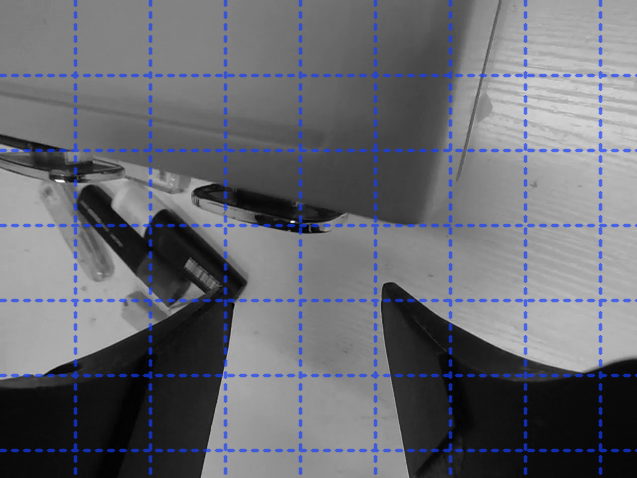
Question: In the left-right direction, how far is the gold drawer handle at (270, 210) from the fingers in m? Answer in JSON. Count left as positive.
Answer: {"left_m": 0.007}

